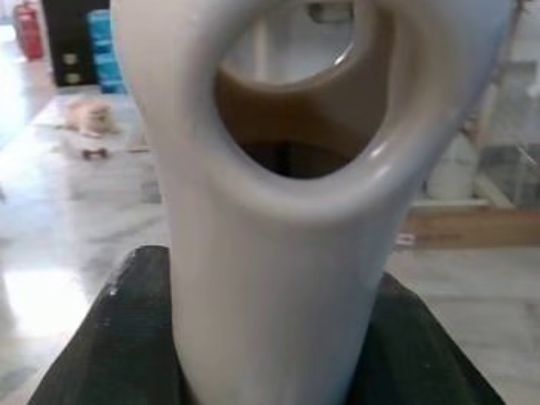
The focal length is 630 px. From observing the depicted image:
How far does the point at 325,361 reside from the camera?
0.214ft

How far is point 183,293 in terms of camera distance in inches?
2.45

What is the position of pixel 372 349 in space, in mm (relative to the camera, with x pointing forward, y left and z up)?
(76, -12, -18)

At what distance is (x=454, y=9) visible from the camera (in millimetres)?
80

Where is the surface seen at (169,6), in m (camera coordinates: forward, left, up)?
(0.076, 0.012, 0.024)

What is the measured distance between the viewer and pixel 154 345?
66mm

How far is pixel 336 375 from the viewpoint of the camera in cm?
6.9

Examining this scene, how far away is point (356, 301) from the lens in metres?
0.063

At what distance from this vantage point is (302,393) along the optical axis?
0.218ft

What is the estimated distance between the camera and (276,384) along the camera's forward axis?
6.4 cm

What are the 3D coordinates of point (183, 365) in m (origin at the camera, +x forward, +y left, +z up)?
(0.066, 0.009, -0.017)

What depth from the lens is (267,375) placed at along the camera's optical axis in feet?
0.206
